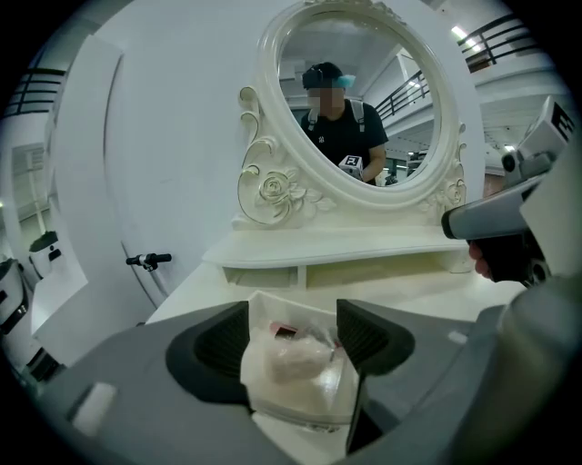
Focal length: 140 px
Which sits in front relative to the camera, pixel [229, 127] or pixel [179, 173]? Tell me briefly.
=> pixel [229, 127]
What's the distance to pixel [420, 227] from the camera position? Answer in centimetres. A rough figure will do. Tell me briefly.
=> It's 29 centimetres away.
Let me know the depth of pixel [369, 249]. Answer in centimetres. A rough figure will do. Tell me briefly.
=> 21 centimetres from the camera.
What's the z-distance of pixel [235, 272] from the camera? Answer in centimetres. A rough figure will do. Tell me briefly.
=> About 27 centimetres.
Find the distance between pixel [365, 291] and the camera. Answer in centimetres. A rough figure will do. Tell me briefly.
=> It's 24 centimetres away.
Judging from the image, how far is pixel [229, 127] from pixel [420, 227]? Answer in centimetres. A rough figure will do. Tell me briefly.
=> 54 centimetres or so.
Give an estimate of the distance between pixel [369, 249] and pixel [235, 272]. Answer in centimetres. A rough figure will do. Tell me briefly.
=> Roughly 26 centimetres.
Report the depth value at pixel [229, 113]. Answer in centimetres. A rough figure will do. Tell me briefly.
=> Approximately 24 centimetres.
